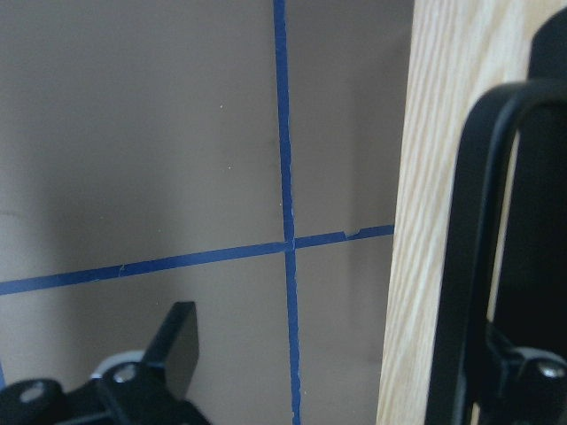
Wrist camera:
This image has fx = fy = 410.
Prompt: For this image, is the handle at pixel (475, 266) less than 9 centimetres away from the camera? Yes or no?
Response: No

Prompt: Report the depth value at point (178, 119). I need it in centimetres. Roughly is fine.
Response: It's about 31 centimetres away.

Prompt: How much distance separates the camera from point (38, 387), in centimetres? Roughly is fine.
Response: Roughly 9 centimetres.

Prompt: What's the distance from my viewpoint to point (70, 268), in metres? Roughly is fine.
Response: Around 0.31 metres.

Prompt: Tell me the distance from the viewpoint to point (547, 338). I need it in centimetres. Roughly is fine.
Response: The depth is 15 centimetres.

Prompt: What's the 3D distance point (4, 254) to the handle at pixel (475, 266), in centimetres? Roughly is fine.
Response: Best guess: 31 centimetres.

